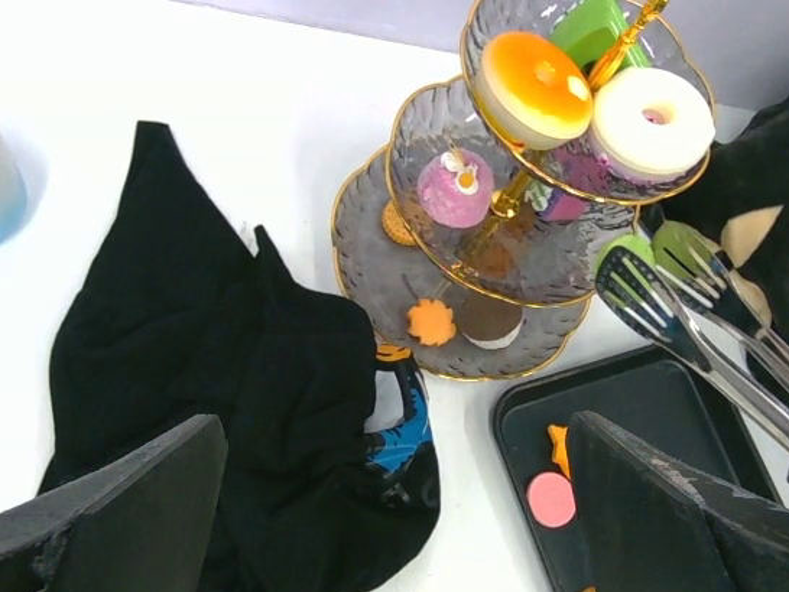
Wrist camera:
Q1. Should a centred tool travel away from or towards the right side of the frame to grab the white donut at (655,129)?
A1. towards

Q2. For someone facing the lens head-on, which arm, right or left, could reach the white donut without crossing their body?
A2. left

